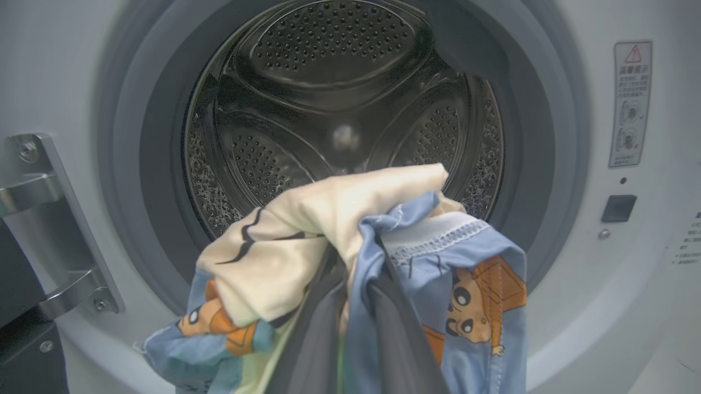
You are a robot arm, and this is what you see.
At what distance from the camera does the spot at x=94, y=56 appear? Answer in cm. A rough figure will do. 13 cm
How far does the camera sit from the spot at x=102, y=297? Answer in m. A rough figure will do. 0.19 m
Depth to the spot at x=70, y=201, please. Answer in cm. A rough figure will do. 16 cm
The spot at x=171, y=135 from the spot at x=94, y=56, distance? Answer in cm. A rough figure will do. 7 cm
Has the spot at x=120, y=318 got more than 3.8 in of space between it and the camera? yep
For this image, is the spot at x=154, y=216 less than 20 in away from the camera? yep
